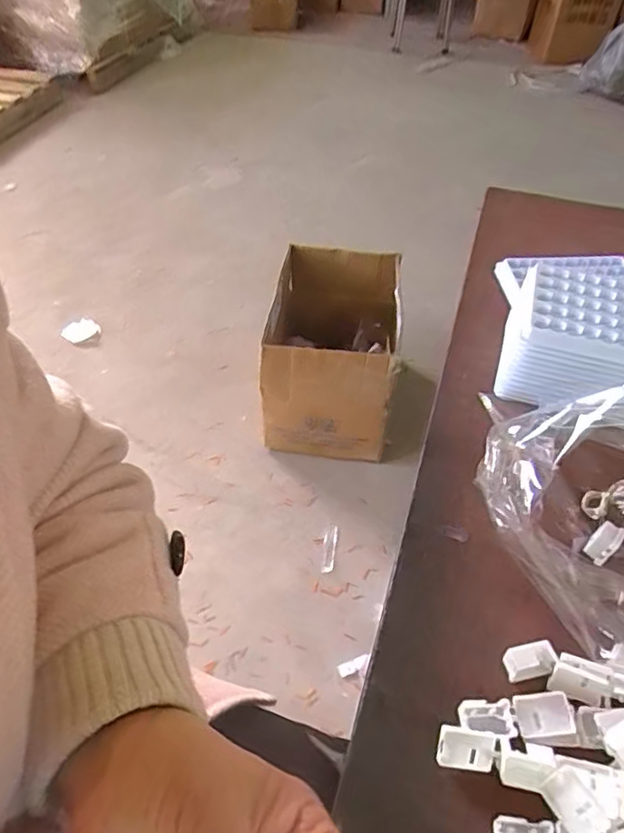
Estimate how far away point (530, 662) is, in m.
0.309
